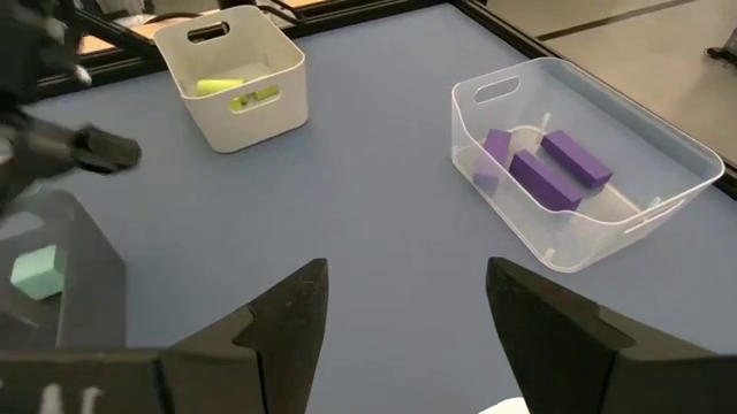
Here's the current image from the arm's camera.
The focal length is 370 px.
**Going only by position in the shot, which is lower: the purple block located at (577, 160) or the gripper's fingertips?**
the gripper's fingertips

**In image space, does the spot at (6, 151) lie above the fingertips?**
yes

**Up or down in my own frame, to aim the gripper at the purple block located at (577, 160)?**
down

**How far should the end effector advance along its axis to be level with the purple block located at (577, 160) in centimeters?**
27.0

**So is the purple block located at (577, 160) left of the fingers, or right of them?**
right

